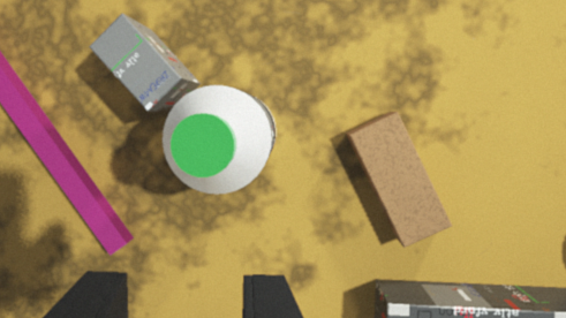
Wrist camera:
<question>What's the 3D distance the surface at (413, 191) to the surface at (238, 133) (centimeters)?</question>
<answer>15.9</answer>
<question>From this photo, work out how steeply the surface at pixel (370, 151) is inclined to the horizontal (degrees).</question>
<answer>0</answer>
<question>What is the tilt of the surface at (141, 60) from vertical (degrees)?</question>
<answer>90</answer>
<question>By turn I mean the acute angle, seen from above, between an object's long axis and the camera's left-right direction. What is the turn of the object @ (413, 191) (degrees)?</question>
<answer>64</answer>
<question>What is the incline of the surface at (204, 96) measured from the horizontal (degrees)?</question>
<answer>62</answer>
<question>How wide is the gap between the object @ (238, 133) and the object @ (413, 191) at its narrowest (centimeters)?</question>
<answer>5.0</answer>
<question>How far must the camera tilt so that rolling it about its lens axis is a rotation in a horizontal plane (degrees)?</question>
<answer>5</answer>
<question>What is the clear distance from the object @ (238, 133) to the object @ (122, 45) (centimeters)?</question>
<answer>1.4</answer>
